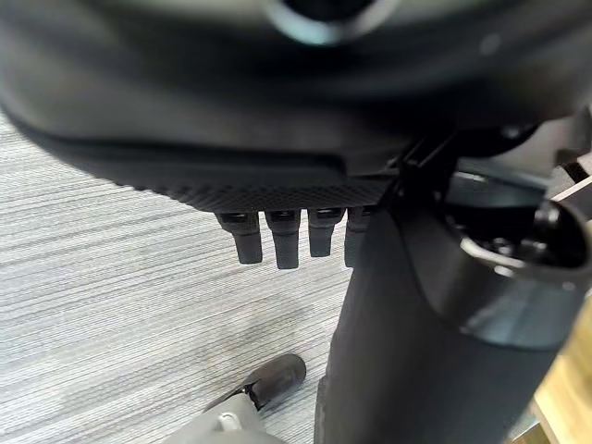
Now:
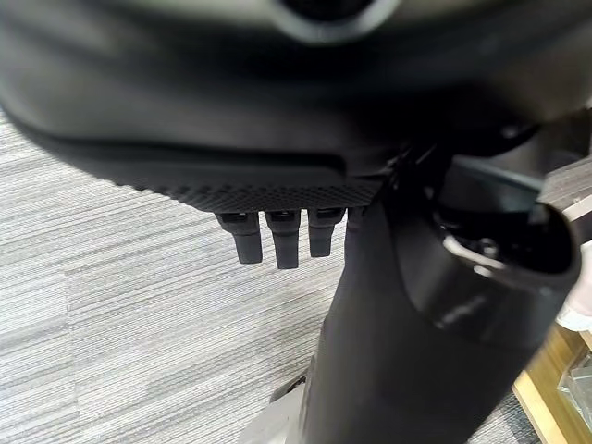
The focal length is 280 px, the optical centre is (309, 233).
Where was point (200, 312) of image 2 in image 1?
[130, 319]
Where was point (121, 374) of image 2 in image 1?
[34, 385]
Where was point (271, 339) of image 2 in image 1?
[208, 349]
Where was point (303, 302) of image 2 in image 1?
[248, 309]
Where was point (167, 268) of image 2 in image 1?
[96, 270]
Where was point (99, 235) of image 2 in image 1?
[20, 229]
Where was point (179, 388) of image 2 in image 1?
[100, 402]
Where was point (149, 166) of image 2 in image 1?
on the gripper
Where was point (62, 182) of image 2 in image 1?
out of view
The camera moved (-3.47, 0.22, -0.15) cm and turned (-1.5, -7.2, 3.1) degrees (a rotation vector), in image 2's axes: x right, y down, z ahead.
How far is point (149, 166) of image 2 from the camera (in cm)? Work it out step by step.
In image 1: it moves with the camera, so can't triangulate
Depth by eye ≈ 6.2 cm
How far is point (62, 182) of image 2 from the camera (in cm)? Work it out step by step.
In image 1: out of view, so can't triangulate
Depth by eye ≈ 59.4 cm
